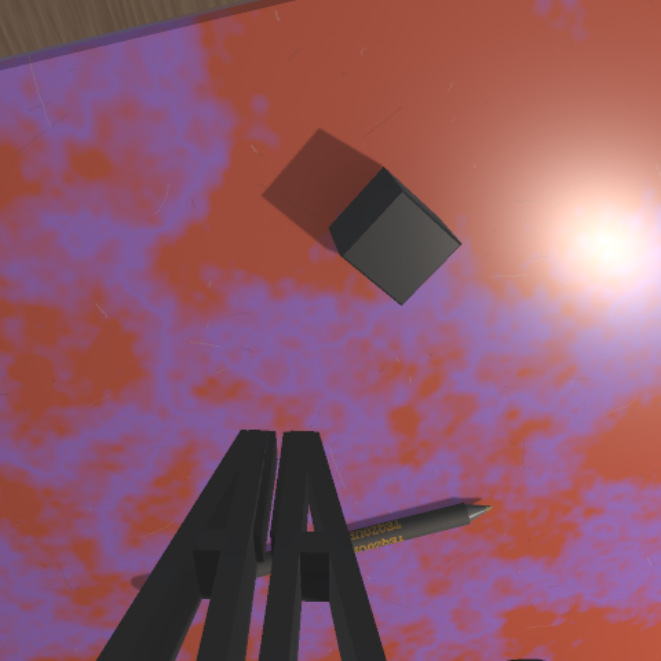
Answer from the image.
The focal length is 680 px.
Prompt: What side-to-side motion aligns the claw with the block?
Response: 2.1 cm to the right

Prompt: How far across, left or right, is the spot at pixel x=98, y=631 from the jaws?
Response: 9.7 cm to the left

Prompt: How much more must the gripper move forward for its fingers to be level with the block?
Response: about 10.7 cm

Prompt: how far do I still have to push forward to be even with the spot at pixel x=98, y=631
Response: about 8.9 cm

